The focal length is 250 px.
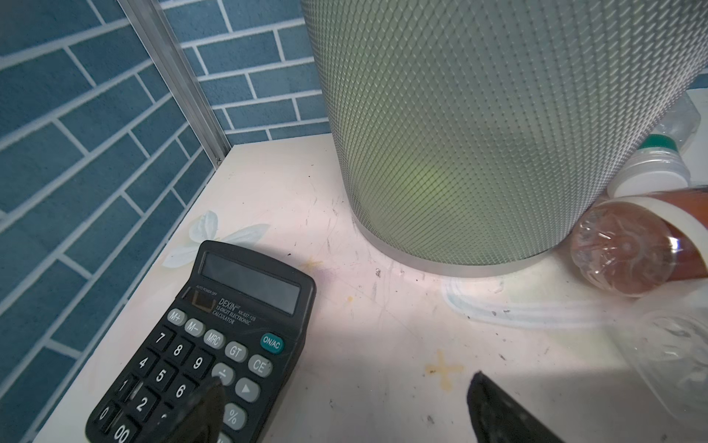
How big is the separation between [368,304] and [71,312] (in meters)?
0.301

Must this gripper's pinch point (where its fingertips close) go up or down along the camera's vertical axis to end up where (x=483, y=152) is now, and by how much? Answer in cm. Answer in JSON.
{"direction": "up", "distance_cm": 9.3}

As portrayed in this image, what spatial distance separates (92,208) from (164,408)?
240 mm

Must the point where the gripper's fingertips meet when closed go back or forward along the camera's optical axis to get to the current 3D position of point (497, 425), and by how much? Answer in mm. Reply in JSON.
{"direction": "back", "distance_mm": 18}

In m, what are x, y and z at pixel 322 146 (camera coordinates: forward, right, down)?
(0.380, -0.035, -0.136)

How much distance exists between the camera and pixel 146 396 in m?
0.166

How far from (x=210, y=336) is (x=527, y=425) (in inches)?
7.27

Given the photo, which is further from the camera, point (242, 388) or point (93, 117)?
point (93, 117)

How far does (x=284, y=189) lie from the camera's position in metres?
0.326

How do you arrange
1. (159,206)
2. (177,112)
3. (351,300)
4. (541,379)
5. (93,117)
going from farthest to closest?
(177,112)
(159,206)
(93,117)
(351,300)
(541,379)

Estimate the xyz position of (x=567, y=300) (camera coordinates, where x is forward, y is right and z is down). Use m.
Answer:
(0.179, 0.161, 0.039)

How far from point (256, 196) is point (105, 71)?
21.4 cm

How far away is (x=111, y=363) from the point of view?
208 millimetres

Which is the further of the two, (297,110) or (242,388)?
(297,110)

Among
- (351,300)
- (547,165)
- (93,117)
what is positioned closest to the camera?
(547,165)

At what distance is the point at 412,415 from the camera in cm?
15.1

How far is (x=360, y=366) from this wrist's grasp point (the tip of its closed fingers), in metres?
0.087

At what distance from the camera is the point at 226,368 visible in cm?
16.4

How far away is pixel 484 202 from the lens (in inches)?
5.80

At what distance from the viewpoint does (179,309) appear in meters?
0.200

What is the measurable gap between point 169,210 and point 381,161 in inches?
13.99

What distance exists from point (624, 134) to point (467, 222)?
0.261 ft

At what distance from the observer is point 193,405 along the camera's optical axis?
0.250 feet

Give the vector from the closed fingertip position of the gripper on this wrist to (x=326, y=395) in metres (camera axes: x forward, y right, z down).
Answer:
(0.073, -0.011, 0.045)

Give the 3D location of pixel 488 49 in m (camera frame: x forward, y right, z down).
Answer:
(0.096, 0.056, -0.070)

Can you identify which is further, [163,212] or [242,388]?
[163,212]

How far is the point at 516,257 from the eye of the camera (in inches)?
7.60
